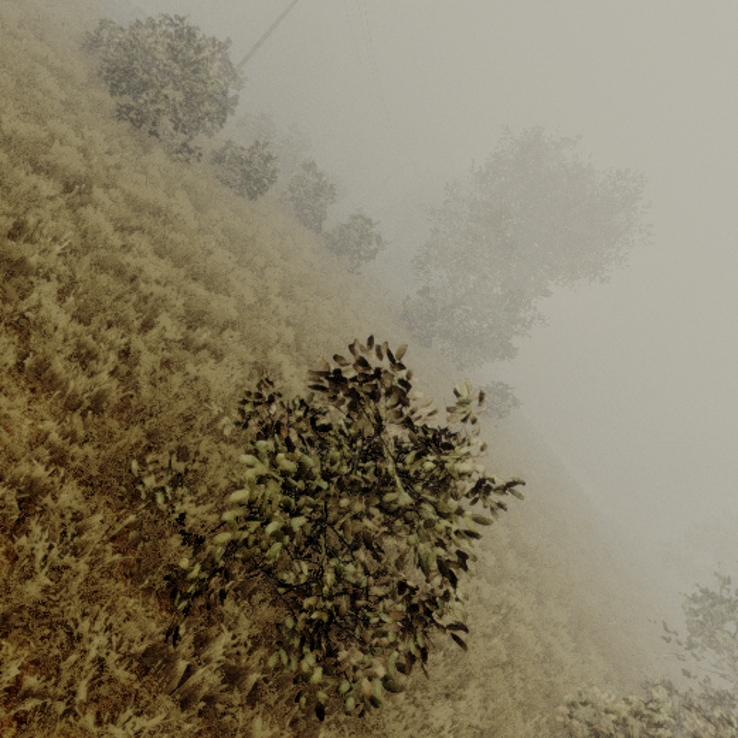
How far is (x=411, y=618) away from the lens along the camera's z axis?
3.30 m

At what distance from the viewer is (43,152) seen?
7180 millimetres

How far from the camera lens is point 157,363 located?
5.50 meters

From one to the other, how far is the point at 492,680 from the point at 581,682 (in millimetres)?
4523

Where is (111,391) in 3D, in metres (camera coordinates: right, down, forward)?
(-2.70, 0.23, 4.66)

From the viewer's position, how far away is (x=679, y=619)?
84.9ft

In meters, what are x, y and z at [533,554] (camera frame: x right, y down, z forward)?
(4.23, 4.78, 12.03)

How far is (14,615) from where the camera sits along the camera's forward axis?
2823 mm

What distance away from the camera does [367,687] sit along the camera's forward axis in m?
3.40

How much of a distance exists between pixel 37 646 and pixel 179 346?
425cm

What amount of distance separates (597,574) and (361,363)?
59.7ft

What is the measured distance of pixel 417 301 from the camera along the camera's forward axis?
23835 millimetres

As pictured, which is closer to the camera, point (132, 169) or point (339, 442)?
point (339, 442)

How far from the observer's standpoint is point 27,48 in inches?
387

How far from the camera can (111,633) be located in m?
3.05

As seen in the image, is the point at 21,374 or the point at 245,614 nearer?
the point at 245,614

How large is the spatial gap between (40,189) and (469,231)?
20.7m

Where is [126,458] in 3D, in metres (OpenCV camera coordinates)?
(-2.24, 0.81, 4.13)

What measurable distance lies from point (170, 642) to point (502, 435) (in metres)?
22.4

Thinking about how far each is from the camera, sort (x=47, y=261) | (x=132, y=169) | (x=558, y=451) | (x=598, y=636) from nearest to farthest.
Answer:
(x=47, y=261) < (x=132, y=169) < (x=598, y=636) < (x=558, y=451)

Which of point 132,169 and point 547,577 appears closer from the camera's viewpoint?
point 132,169

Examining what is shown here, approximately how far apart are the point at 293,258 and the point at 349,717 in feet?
41.2

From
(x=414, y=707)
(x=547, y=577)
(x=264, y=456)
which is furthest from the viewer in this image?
(x=547, y=577)
